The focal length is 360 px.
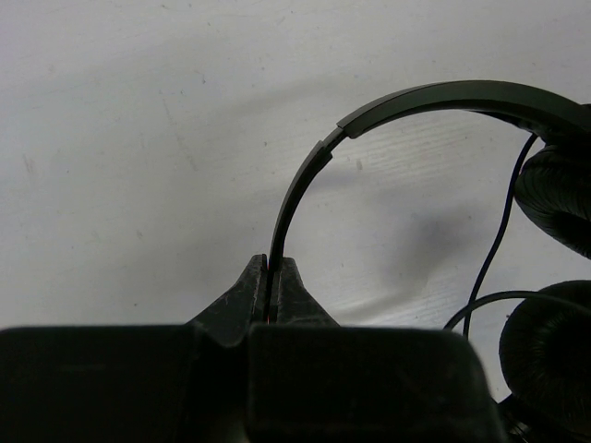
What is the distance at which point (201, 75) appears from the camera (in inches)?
10.19

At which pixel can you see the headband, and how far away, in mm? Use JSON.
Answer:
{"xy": [309, 167], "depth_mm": 121}

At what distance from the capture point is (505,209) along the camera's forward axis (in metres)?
0.264

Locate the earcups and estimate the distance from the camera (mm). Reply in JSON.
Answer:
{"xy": [554, 195], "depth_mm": 128}

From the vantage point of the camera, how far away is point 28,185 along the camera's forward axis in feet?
0.859

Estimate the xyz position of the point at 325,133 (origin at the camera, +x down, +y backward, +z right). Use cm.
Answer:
(-6.6, -26.1, 2.7)

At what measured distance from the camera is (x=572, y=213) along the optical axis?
0.415 ft

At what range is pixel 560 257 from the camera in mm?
265

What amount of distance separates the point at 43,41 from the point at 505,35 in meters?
0.332

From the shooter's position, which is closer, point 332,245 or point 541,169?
point 541,169

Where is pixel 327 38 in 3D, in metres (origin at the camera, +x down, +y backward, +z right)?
(-0.134, -0.258, 0.028)

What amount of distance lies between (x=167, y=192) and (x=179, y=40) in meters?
0.110

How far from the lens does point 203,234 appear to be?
26.4cm

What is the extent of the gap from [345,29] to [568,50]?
0.161 meters

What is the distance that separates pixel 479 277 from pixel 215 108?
0.752ft

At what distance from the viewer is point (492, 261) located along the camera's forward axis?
0.265m

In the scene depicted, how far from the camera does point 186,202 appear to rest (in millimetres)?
263

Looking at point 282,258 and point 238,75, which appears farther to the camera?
point 238,75
